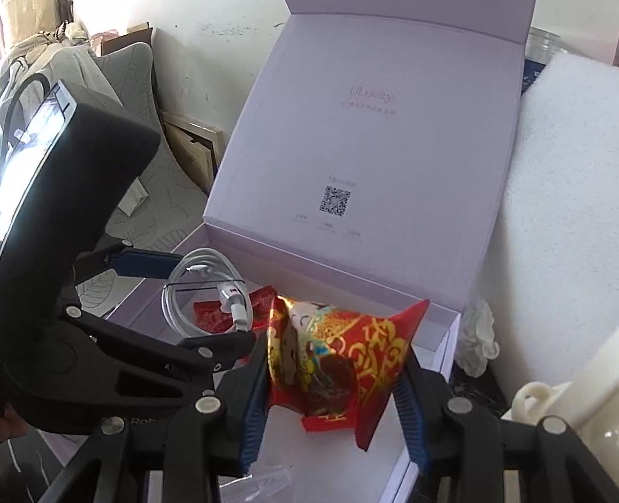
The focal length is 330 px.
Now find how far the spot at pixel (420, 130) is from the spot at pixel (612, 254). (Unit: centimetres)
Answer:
15.4 centimetres.
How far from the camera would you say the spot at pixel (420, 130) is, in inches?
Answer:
8.5 inches.
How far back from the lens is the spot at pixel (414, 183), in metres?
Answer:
0.216 metres.
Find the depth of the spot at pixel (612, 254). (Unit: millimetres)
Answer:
119 millimetres.
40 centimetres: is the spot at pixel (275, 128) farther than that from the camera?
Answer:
No.
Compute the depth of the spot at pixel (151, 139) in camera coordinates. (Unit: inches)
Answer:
3.0 inches.
